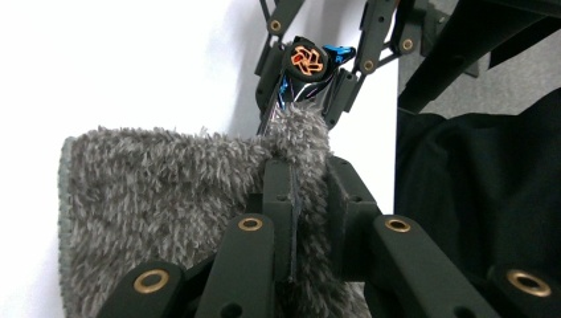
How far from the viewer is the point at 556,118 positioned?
0.914ft

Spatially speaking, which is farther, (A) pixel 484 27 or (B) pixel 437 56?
(B) pixel 437 56

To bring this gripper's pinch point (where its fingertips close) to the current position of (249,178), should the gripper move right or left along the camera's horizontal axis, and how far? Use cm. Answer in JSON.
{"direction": "left", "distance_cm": 2.0}

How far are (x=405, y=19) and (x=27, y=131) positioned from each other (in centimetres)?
21.6

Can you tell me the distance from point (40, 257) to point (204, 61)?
0.15m

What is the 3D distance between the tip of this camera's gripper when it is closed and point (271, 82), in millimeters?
73

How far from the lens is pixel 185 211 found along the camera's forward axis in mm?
94

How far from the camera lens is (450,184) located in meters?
0.29

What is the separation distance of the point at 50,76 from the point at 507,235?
1.182 feet

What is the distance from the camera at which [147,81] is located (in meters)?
0.18

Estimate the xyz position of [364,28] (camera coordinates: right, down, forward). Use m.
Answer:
(0.045, -0.070, 0.154)

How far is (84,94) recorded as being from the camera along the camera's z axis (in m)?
0.17

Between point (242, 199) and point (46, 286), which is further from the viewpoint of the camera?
point (46, 286)

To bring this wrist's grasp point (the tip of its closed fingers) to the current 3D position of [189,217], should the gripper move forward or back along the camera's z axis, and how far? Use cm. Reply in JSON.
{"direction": "back", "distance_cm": 2.0}

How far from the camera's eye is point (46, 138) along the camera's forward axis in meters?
0.16

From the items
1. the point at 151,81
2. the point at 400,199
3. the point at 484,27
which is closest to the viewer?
the point at 151,81

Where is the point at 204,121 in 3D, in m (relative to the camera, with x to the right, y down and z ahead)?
(-0.050, -0.025, 0.187)

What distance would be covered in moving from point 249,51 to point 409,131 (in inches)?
9.32

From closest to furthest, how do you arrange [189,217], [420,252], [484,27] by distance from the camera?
[420,252] → [189,217] → [484,27]

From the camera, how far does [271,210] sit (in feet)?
0.24

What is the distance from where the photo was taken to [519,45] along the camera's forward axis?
0.92m

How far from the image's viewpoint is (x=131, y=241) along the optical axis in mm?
93

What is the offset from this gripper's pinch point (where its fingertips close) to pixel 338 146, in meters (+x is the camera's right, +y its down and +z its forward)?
(0.032, -0.017, 0.093)

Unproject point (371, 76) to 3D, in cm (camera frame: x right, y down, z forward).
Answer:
(7.4, -6.8, 23.5)

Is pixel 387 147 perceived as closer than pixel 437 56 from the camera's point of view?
Yes

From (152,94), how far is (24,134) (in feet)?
0.23

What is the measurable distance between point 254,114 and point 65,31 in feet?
0.43
